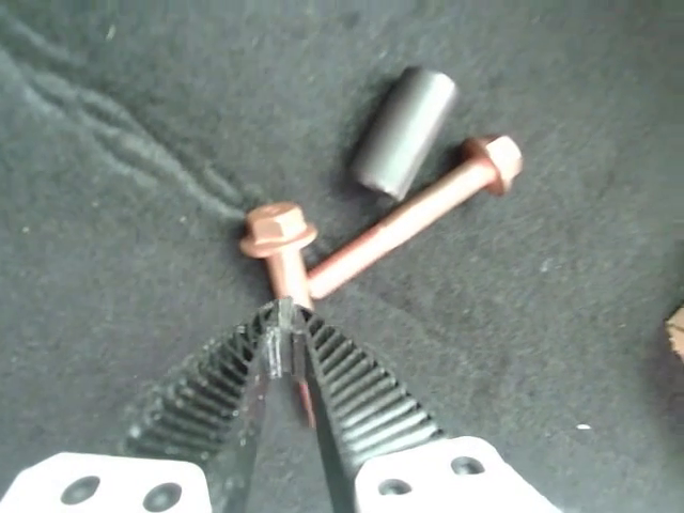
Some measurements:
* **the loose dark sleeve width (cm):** 1.8
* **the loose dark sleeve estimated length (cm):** 3.6
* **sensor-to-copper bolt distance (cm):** 12.8
